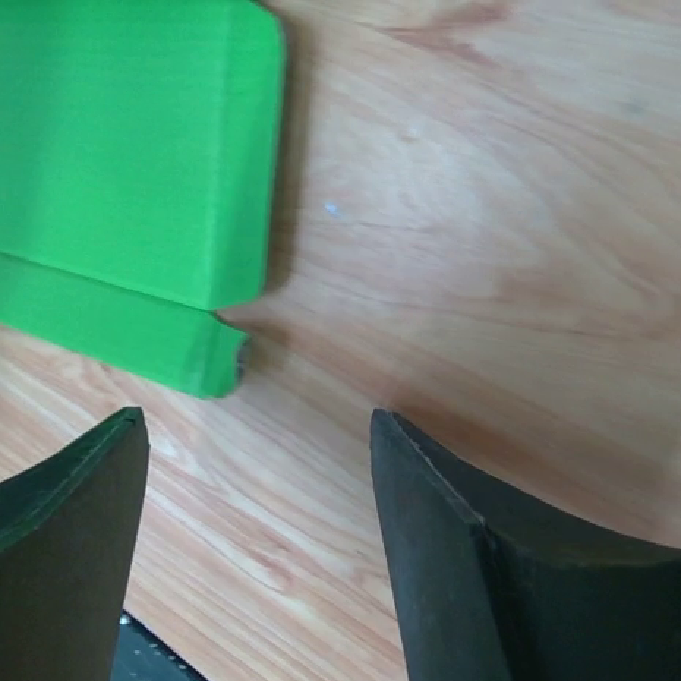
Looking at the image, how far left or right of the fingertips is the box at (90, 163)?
For the box at (90, 163): 0.045 m left.

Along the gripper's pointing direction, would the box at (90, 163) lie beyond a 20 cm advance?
no

